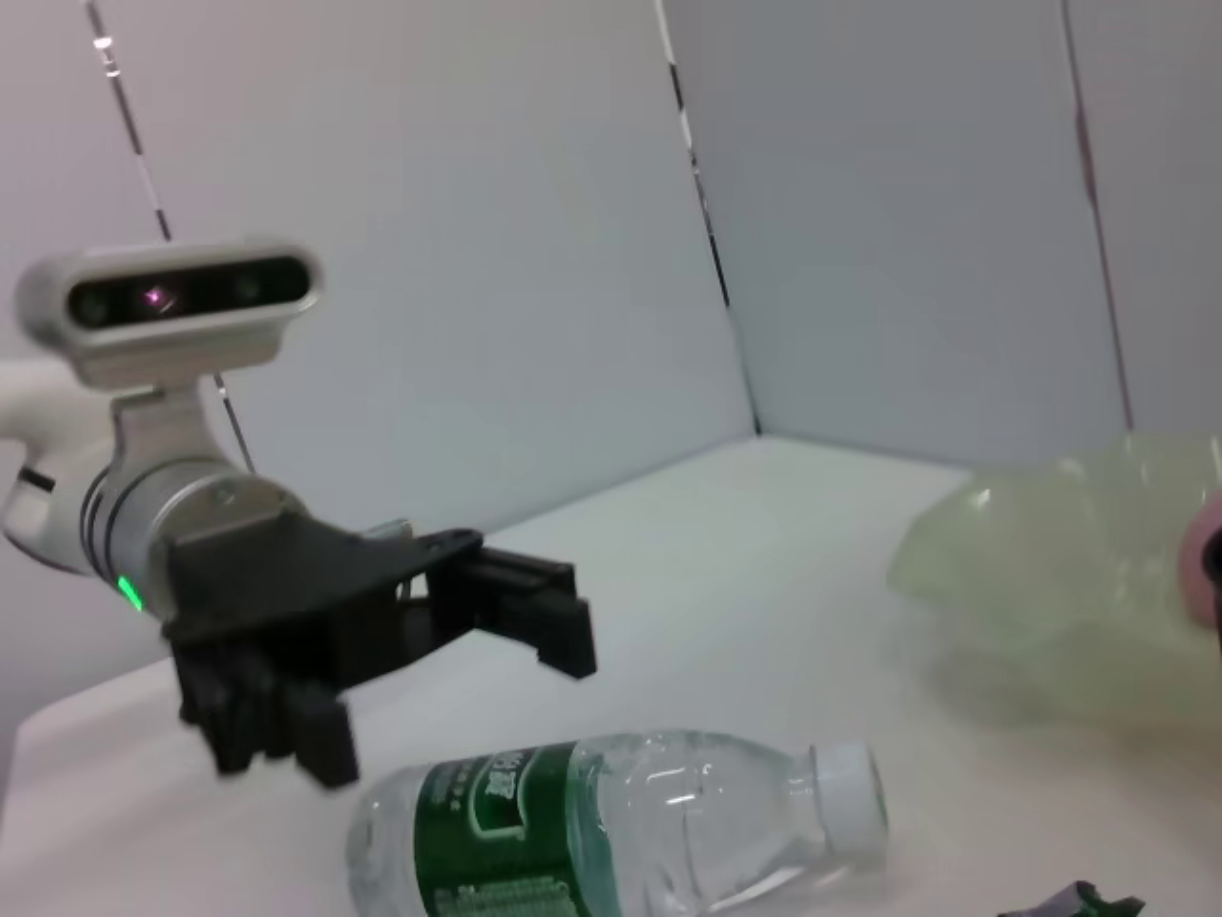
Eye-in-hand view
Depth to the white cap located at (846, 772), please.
36.6cm
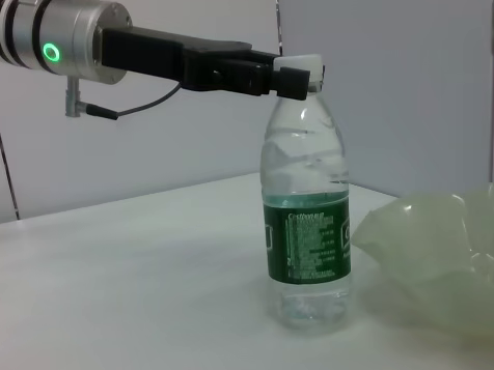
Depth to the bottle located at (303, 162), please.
41.0cm
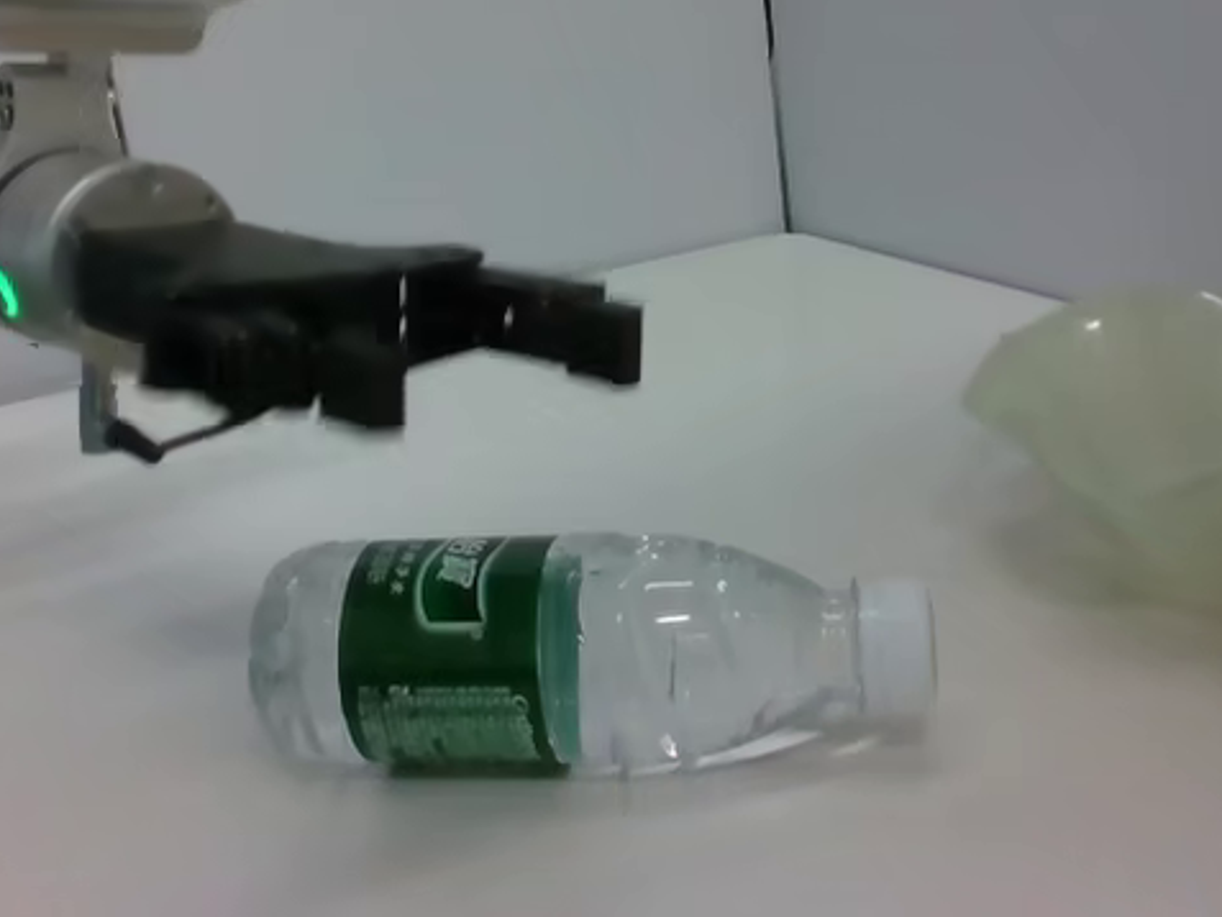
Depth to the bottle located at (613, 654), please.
38.7cm
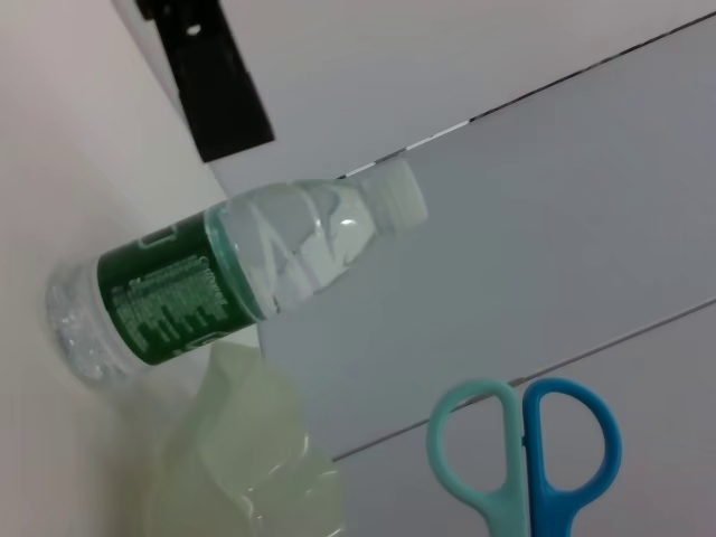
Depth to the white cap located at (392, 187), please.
30.9cm
